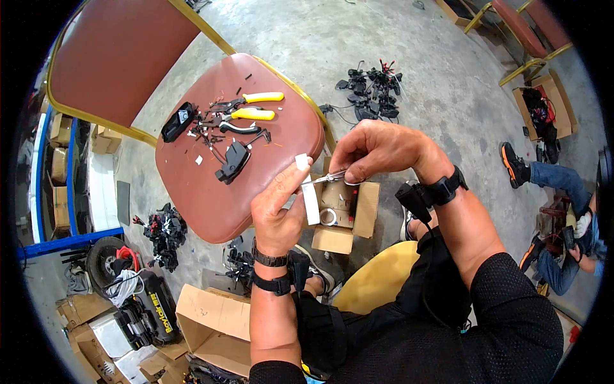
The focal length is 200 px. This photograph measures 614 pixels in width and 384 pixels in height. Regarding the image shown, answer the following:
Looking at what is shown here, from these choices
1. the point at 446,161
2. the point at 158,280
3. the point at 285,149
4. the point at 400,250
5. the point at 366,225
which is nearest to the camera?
the point at 446,161

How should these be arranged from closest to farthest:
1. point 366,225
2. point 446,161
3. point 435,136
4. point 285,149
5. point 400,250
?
point 446,161 < point 285,149 < point 400,250 < point 366,225 < point 435,136

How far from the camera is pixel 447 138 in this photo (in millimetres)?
715

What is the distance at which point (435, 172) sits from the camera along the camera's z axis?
226mm

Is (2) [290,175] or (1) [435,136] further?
(1) [435,136]

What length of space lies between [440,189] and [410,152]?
73 mm

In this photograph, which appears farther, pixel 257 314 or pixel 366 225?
pixel 366 225

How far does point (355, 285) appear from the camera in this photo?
1.752 feet

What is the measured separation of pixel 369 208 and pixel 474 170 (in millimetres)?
605

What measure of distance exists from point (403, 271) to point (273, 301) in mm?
377

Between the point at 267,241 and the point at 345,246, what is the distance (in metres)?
0.454

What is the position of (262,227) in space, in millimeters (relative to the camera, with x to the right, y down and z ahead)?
(-64, 42, 250)

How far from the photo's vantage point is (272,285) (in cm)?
28.4

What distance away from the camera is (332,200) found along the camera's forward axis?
2.575 ft

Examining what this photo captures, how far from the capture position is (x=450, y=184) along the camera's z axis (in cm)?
22.4

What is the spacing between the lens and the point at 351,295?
515 mm

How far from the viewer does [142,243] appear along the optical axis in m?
1.018

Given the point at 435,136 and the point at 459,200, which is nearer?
the point at 459,200

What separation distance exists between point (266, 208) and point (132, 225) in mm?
1594

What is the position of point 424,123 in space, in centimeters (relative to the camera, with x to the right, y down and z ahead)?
(50.3, -31.8, 73.0)

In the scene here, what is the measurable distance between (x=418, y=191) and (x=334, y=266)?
61.8cm

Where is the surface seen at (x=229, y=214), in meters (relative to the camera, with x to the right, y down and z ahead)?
(-0.166, 0.039, 0.373)

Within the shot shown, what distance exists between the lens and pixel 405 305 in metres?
0.394
